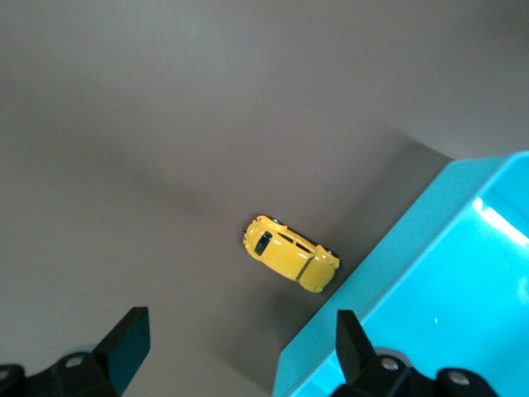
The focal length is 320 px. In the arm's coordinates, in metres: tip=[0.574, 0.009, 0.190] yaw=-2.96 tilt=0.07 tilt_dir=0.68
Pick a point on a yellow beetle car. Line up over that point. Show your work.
Yellow beetle car: at (270, 241)
Going straight down, the gripper lands at: (264, 234)
Gap right in the image ≈ 0.006 m
Gap up in the image ≈ -0.006 m
Image right, in the arm's axes = (cos(yaw), sin(yaw)) = (cos(-2.96), sin(-2.96)) = (-0.984, -0.181)
Image up, in the arm's axes = (-sin(yaw), cos(yaw)) = (0.181, -0.984)
Move = gap right · image right + gap up · image up = 0.006 · (-0.984, -0.181) + (-0.006) · (0.181, -0.984) = (-0.007, 0.005) m
Target = tip + move = (0.574, 0.009) + (-0.007, 0.005) = (0.567, 0.014) m
Length of the move = √((-0.007)² + 0.005²) = 0.009 m
Lined up to begin with (within 0.02 m)? 0.009 < 0.02, so yes
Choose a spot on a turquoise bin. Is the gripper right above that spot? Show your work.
Turquoise bin: at (438, 295)
Going straight down, the gripper lands at: (264, 234)
Gap right in the image ≈ 0.191 m
Gap up in the image ≈ -0.078 m
Image right, in the arm's axes = (cos(yaw), sin(yaw)) = (cos(-2.96), sin(-2.96)) = (-0.984, -0.181)
Image up, in the arm's axes = (-sin(yaw), cos(yaw)) = (0.181, -0.984)
Move = gap right · image right + gap up · image up = 0.191 · (-0.984, -0.181) + (-0.078) · (0.181, -0.984) = (-0.202, 0.042) m
Target = tip + move = (0.574, 0.009) + (-0.202, 0.042) = (0.372, 0.051) m
Length of the move = √((-0.202)² + 0.042²) = 0.206 m
Lined up (within 0.02 m)? 0.206 ≥ 0.02, so no
